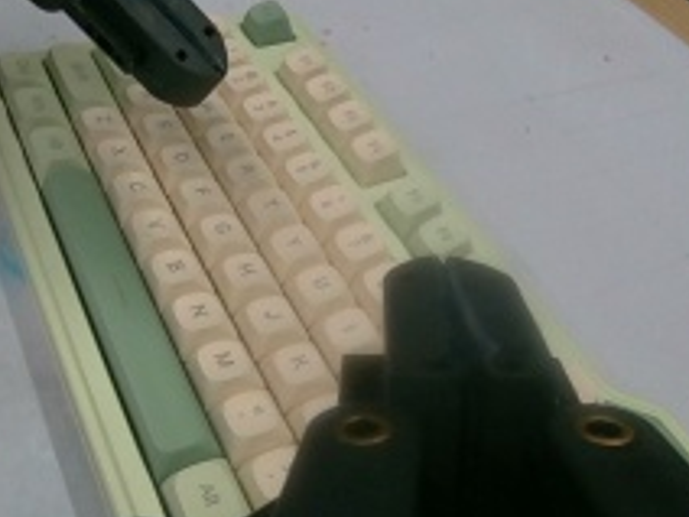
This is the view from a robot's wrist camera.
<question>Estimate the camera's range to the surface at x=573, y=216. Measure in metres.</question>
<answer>Approx. 0.314 metres.</answer>
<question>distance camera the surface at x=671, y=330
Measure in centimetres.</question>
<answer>Approx. 27.4 centimetres.</answer>
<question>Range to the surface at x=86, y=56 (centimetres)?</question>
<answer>Approx. 28.7 centimetres.</answer>
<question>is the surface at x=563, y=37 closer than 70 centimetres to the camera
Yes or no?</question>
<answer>Yes.</answer>
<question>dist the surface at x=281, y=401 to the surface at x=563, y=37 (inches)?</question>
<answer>Approx. 12.8 inches.</answer>
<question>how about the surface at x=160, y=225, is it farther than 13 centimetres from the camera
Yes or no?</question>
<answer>Yes.</answer>
